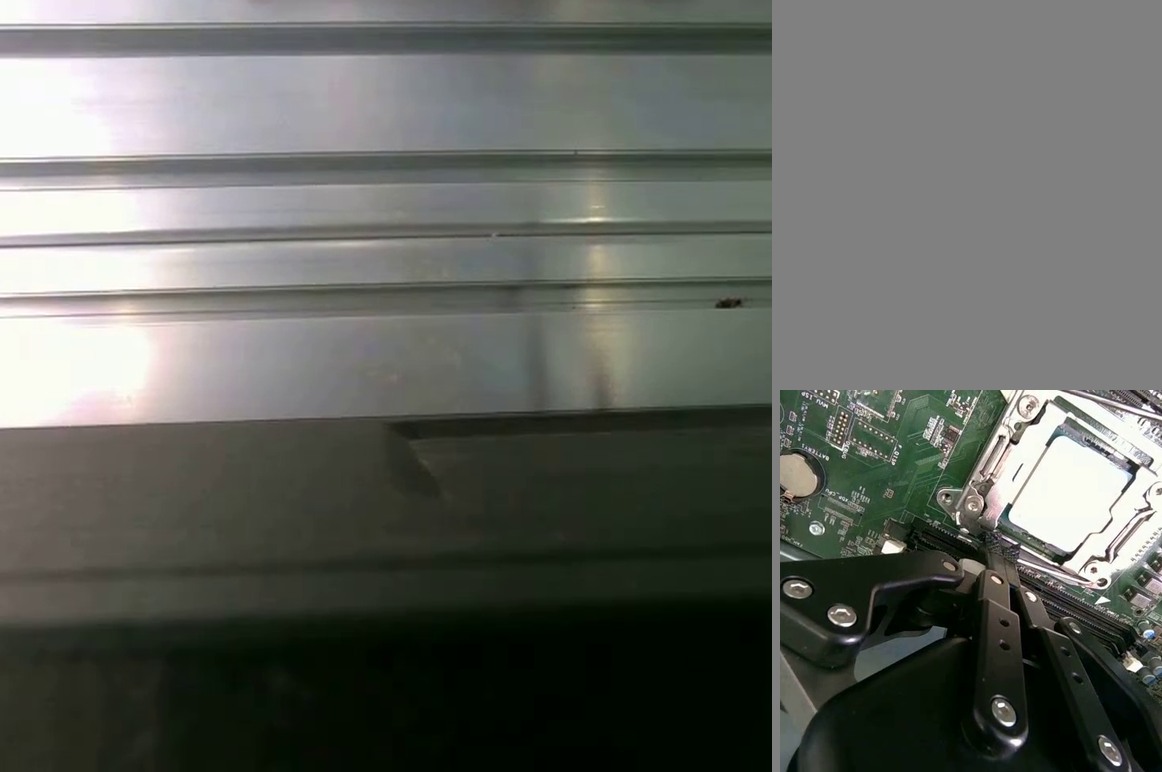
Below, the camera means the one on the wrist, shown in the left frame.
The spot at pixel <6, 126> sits 0.192 meters from the camera.
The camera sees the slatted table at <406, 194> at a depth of 0.198 meters.
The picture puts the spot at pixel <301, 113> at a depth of 0.194 meters.
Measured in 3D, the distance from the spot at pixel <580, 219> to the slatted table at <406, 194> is 0.056 meters.
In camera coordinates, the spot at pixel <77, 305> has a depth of 0.208 meters.
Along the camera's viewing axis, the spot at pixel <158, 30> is 0.192 meters out.
